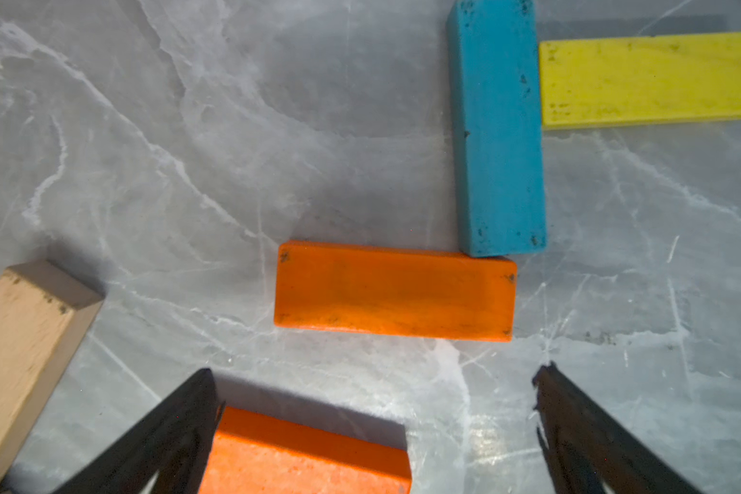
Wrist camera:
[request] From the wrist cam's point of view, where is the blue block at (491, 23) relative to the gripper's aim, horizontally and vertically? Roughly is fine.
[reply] 41 millimetres right; 90 millimetres up
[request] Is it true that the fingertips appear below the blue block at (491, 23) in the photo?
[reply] yes
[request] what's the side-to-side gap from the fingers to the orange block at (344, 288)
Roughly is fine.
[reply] 13 millimetres left
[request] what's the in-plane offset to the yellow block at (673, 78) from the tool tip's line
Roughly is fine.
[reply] 111 millimetres right; 73 millimetres up
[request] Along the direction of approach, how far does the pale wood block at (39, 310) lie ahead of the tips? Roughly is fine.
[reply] 26 millimetres
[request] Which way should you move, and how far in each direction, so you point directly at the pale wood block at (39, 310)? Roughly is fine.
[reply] 125 millimetres left; 2 millimetres up
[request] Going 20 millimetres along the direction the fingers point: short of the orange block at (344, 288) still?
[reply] yes
